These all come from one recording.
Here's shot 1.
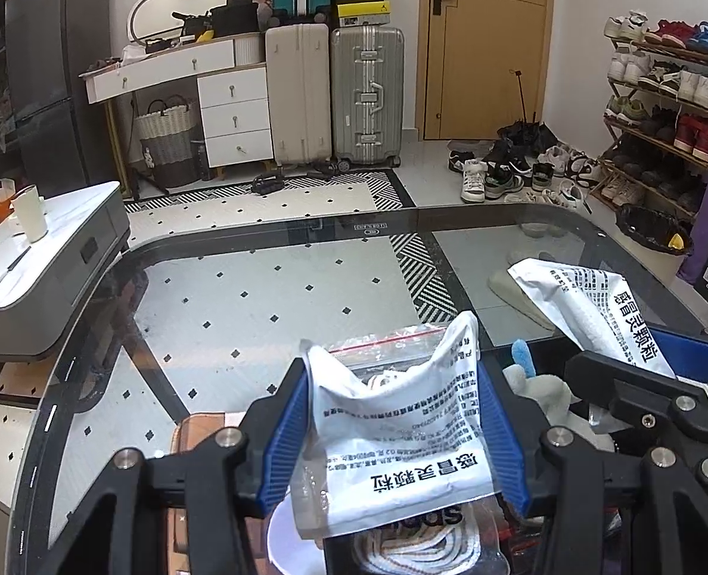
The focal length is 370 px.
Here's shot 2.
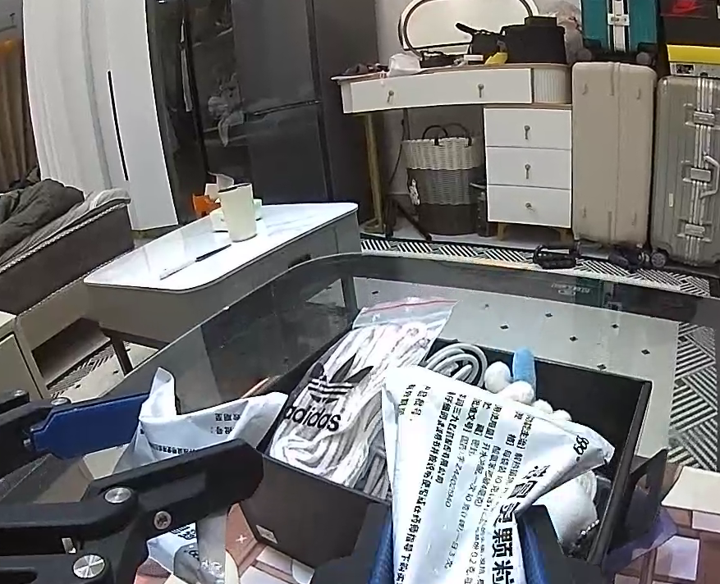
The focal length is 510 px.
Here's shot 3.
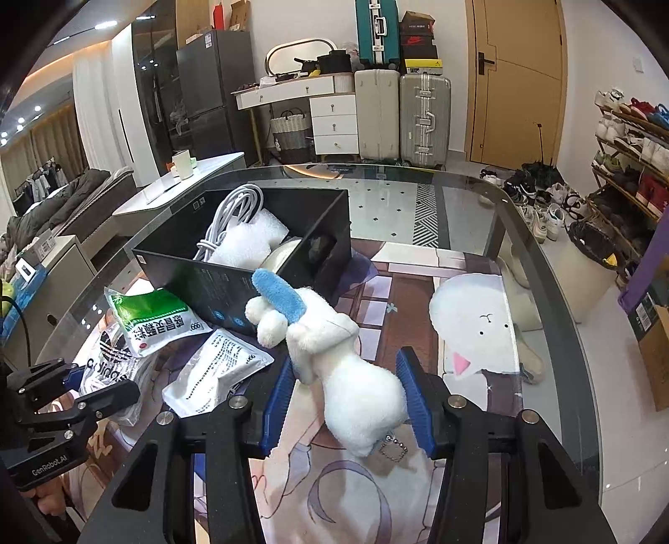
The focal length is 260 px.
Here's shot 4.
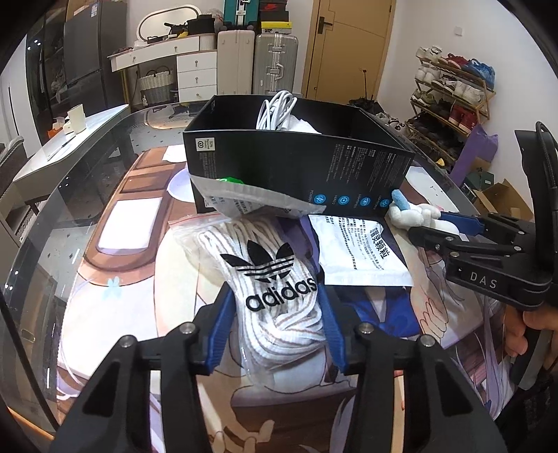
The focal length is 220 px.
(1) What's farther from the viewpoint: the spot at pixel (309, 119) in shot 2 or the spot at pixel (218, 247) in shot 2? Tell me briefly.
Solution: The spot at pixel (309, 119) in shot 2 is the more distant one.
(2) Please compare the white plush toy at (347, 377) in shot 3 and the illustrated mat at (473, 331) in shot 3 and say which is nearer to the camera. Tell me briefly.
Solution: The white plush toy is closest.
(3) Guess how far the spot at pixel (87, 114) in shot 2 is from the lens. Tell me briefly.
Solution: Looks like 3.165 m.
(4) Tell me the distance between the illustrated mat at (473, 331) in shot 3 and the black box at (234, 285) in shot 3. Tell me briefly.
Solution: ~0.177 m
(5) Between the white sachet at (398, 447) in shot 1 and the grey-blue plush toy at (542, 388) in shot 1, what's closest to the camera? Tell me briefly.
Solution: The white sachet is closer.
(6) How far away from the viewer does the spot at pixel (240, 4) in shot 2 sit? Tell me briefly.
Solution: 2.188 m, roughly.
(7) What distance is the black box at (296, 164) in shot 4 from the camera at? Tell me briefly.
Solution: Around 0.147 m.
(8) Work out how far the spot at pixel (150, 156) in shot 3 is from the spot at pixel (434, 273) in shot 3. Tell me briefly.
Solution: Roughly 3.391 m.
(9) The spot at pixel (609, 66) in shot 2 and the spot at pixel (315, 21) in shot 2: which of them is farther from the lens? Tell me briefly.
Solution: The spot at pixel (315, 21) in shot 2, by depth.
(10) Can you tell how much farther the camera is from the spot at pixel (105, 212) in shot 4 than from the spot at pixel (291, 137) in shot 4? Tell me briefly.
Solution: 0.032 m more distance.
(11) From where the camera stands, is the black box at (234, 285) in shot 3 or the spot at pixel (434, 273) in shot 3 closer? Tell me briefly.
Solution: The nearer one is the black box at (234, 285) in shot 3.
